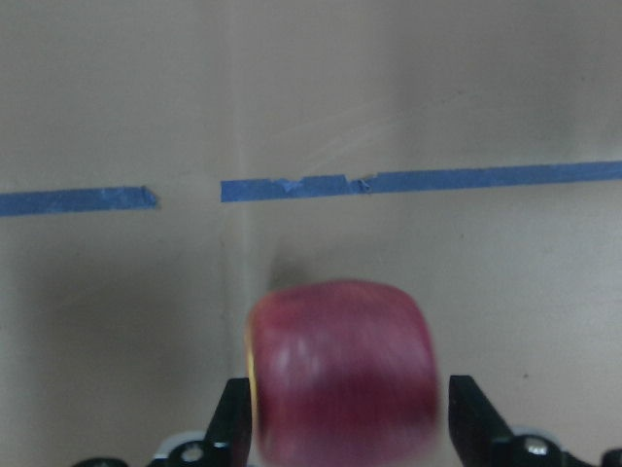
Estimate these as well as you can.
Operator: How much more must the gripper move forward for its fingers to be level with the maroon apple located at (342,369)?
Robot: Approx. 1.8 cm.
